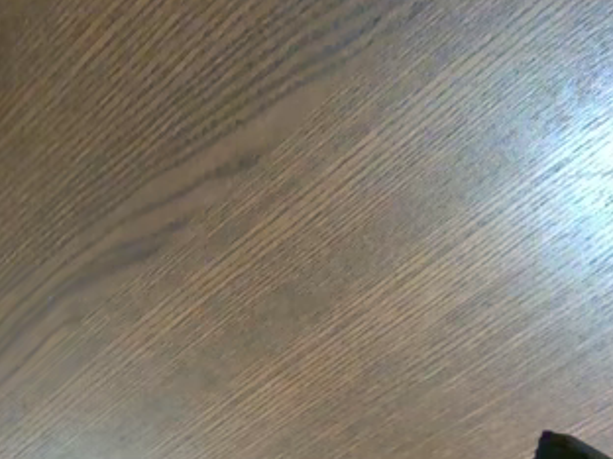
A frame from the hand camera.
The camera is separated from point 460,55 by 22.3 centimetres.
Point 521,436 sits 29.2 centimetres from the camera.
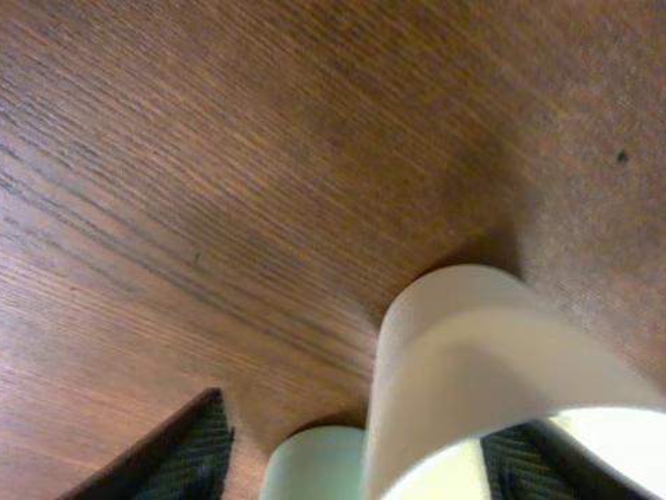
The camera is separated from point 236,107 by 12.7 centimetres.
Point 82,290 sits 15.7 centimetres from the camera.
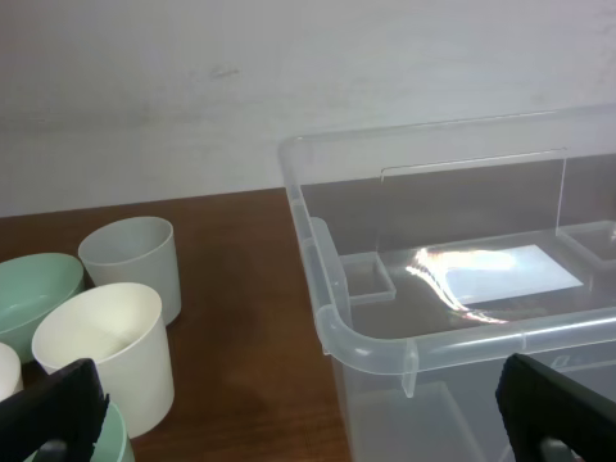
The camera is separated from point 4,218 by 59.2 centimetres.
Point 155,93 sits 54.1 centimetres from the camera.
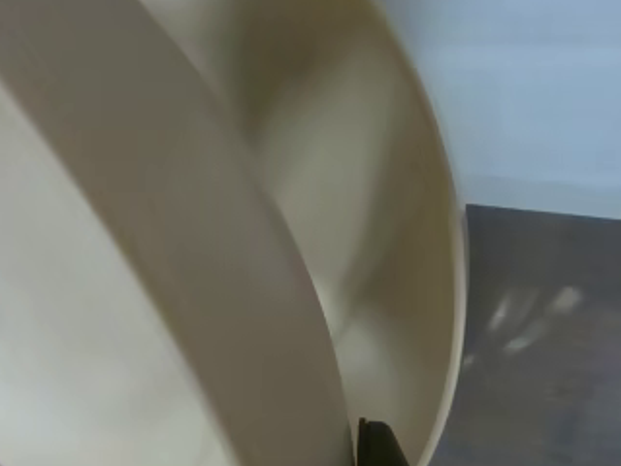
The camera is separated from point 183,115 by 7.3 centimetres.
Point 418,113 sits 17.4 centimetres from the camera.
